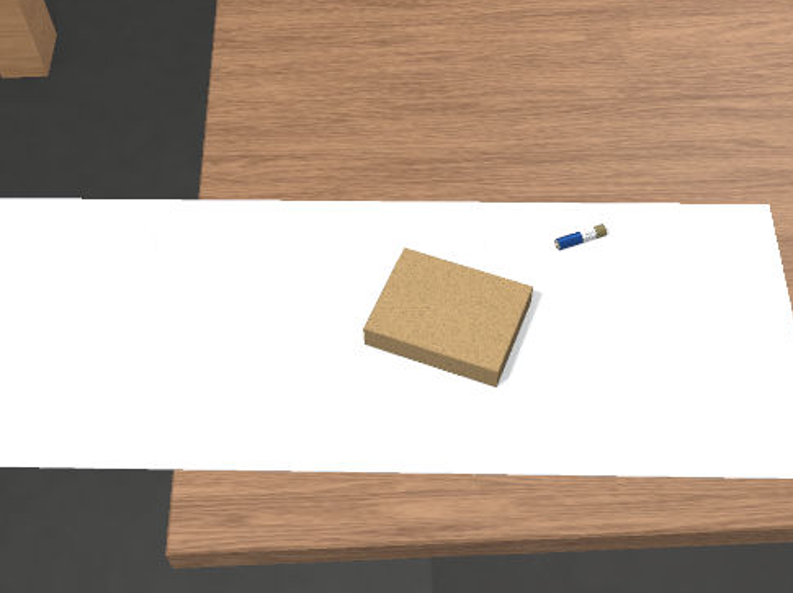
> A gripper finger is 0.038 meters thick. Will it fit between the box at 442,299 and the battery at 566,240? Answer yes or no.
Yes.
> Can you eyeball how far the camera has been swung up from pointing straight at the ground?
36 deg.
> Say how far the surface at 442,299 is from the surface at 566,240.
0.124 meters.
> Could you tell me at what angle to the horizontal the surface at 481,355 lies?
1 deg.
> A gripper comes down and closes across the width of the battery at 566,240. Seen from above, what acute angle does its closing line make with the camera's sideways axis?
71 deg.
